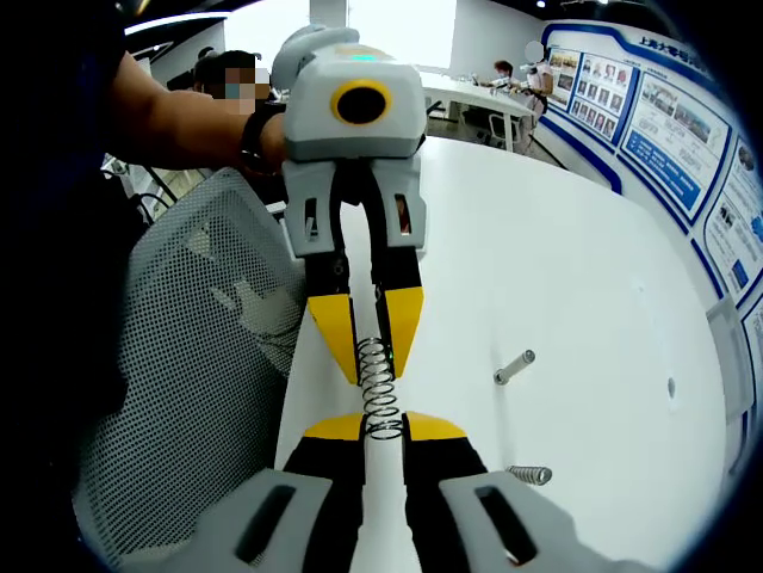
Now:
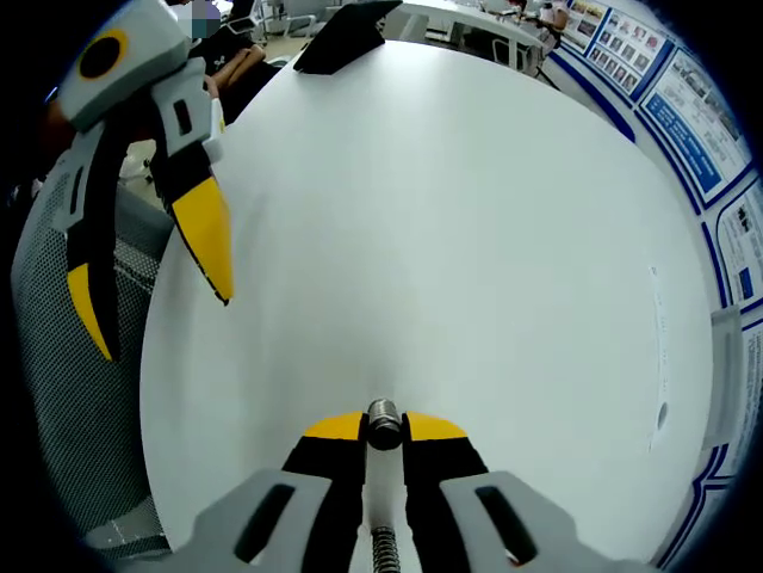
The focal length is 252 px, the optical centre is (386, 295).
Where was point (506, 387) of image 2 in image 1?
[559, 360]
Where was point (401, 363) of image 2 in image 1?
[504, 349]
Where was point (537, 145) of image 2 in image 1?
[547, 220]
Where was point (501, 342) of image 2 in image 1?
[550, 336]
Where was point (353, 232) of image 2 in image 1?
[462, 282]
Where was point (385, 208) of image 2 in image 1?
[475, 268]
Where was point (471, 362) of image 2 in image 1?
[538, 347]
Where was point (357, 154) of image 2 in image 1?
[448, 235]
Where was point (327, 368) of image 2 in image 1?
[466, 355]
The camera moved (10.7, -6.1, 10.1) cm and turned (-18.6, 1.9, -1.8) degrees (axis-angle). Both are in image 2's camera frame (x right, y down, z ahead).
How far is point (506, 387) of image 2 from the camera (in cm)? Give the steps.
In image 1: (559, 360)
Lens distortion: too large to triangulate
Estimated depth ≈ 15.0 cm
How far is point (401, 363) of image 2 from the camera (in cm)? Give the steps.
In image 1: (504, 349)
Lens distortion: too large to triangulate
Estimated depth ≈ 15.1 cm
